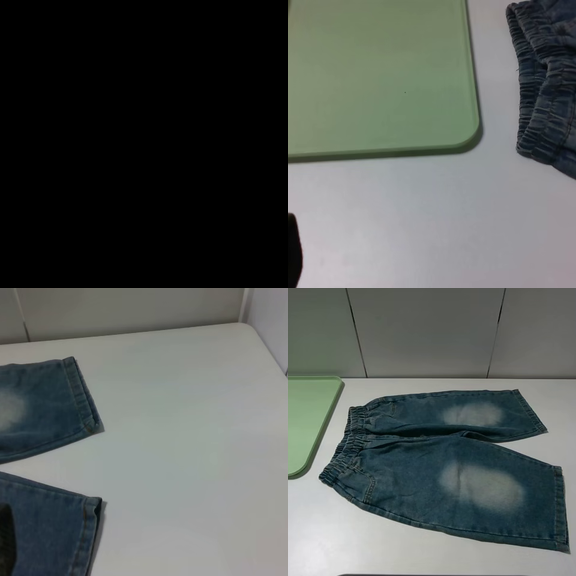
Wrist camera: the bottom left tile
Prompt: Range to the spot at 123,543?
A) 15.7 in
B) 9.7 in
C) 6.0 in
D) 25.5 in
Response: A

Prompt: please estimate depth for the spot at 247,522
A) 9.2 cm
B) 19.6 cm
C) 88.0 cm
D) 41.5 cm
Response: D

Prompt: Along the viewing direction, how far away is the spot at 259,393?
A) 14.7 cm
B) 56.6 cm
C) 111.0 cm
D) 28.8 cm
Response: B

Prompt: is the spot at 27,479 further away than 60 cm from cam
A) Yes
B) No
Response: B

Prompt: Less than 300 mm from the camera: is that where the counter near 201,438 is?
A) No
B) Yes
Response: A

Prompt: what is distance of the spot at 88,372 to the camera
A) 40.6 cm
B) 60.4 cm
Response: B

